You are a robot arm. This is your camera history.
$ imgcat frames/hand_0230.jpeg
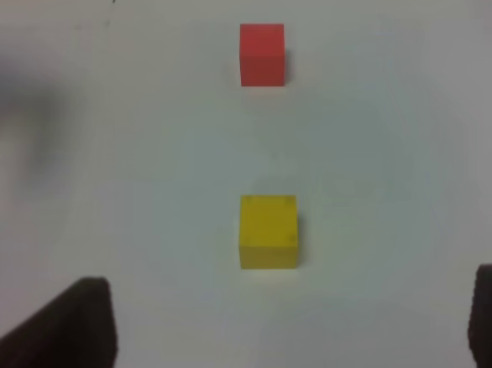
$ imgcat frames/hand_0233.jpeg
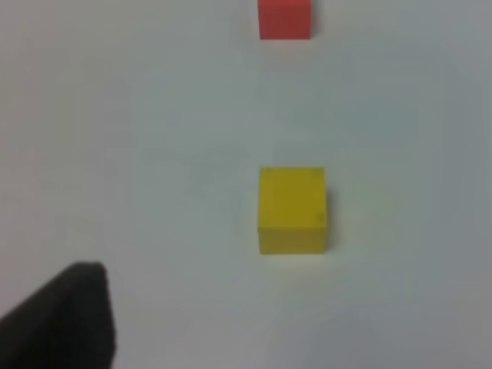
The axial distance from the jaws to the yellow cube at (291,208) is 20 centimeters.
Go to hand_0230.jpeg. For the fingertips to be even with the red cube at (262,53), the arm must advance 34 centimeters.
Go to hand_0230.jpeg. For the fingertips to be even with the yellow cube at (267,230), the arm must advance 20 centimeters.
